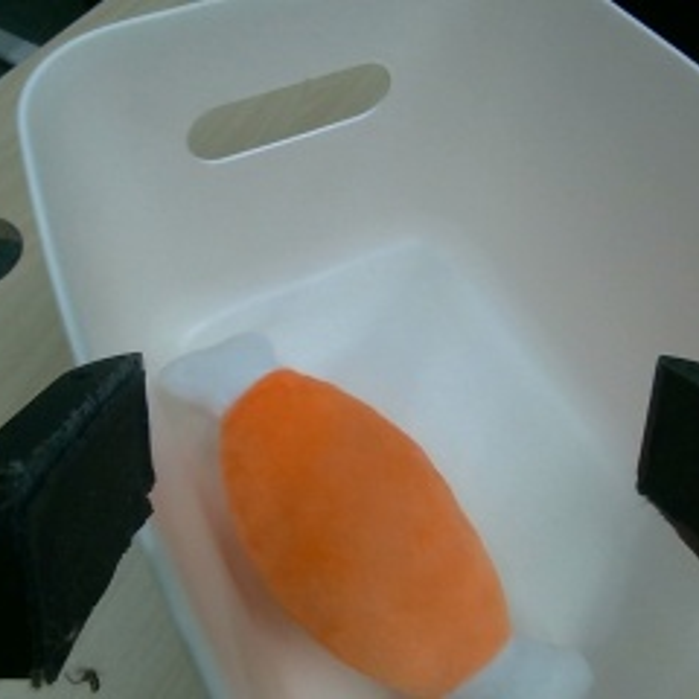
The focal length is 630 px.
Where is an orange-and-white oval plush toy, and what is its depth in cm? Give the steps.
Position in the image: (359, 543)
Endpoints: (281, 602), (441, 480)
Size in pixels = sqrt((441 - 281)^2 + (602 - 480)^2) = 201 px
Actual size: about 7.1 cm
Distance from the camera = focal length * actual size / size in pixels = 630 * 7.1 / 201 = 22.3 cm
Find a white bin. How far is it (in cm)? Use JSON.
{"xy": [560, 222], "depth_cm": 26.4}
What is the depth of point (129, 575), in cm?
24.6
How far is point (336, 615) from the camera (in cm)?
21.1
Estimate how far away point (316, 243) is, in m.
0.303
